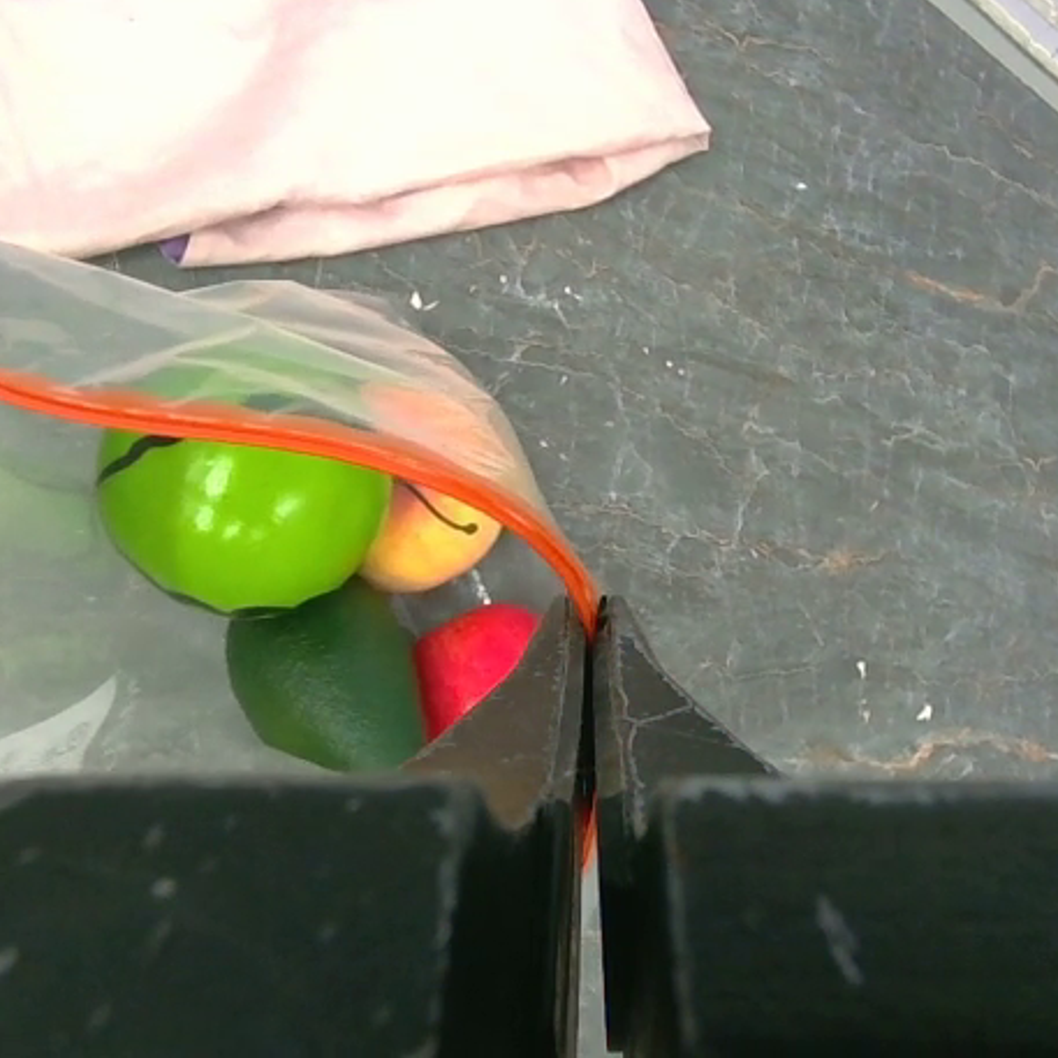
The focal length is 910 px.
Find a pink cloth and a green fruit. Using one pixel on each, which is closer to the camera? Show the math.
Pink cloth: at (285, 103), depth ≈ 36.1 cm
Green fruit: at (320, 674), depth ≈ 28.6 cm
Depths: 28.6 < 36.1
Closer: green fruit
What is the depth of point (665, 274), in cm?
44.6
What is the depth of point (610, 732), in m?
0.09
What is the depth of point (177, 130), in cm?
35.7
